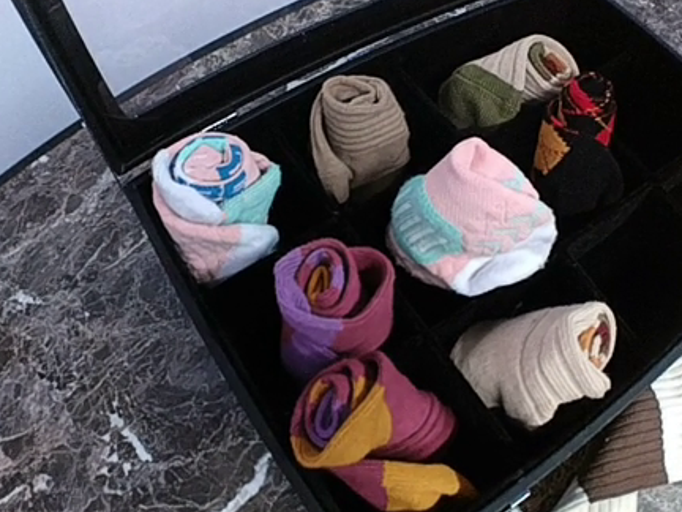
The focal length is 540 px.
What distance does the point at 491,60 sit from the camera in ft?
0.995

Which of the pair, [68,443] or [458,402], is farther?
[68,443]

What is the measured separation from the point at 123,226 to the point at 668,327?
1.141 ft

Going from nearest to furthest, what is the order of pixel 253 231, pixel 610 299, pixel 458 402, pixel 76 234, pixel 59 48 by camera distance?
pixel 59 48 → pixel 458 402 → pixel 253 231 → pixel 610 299 → pixel 76 234

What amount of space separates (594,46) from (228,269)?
0.306 metres

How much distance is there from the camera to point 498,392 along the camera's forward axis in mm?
238

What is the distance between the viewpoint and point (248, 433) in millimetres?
292

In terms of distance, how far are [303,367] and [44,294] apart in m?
0.215

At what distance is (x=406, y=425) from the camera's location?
234mm

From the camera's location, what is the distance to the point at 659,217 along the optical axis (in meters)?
0.286

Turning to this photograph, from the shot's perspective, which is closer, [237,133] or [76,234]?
[237,133]

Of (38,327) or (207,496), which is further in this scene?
(38,327)

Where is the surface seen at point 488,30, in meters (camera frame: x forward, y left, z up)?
(0.339, -0.097, 0.155)

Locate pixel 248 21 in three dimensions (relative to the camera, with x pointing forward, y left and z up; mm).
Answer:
(284, 53, 132)

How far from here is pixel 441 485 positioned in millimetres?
212

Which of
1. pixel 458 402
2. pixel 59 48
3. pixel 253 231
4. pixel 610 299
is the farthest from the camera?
pixel 610 299

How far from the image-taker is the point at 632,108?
0.347 m

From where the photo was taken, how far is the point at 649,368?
0.716 feet

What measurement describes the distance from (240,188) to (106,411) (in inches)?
6.55

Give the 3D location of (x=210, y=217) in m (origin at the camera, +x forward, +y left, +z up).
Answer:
(0.248, 0.061, 0.018)

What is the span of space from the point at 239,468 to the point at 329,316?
12.2 cm

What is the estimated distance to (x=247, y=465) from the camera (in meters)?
0.284

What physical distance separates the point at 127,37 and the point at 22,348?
21.9cm
